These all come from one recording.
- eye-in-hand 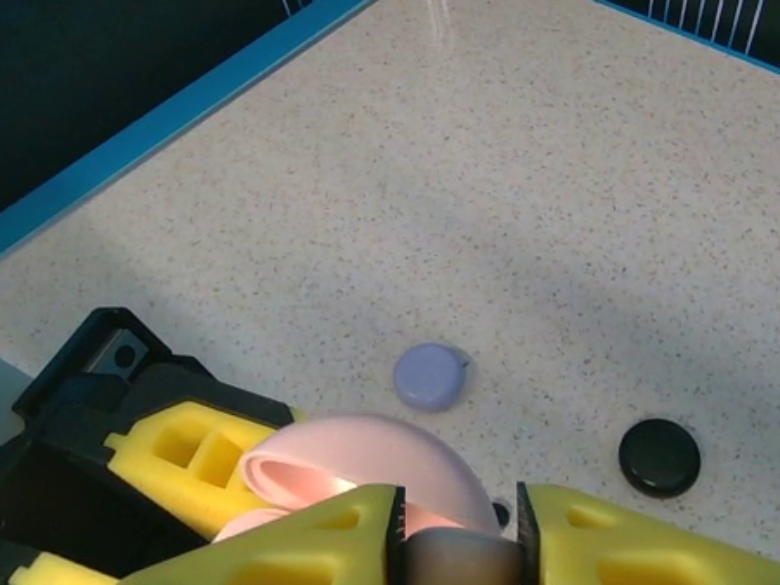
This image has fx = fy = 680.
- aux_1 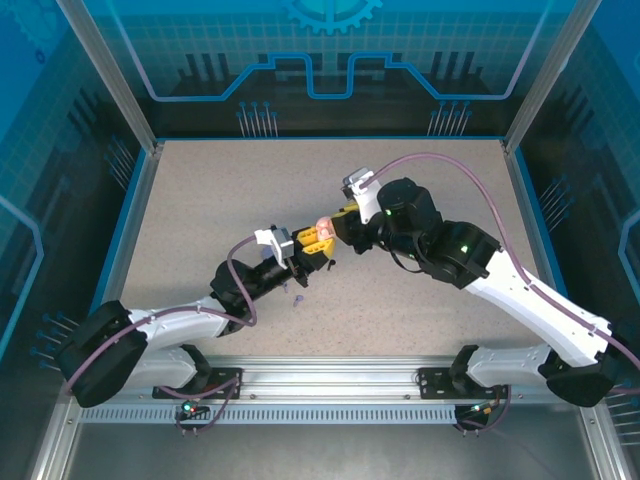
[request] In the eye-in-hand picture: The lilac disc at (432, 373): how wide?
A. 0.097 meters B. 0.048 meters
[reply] B.
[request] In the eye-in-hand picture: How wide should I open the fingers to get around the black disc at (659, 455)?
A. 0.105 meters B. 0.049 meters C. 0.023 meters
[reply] B.
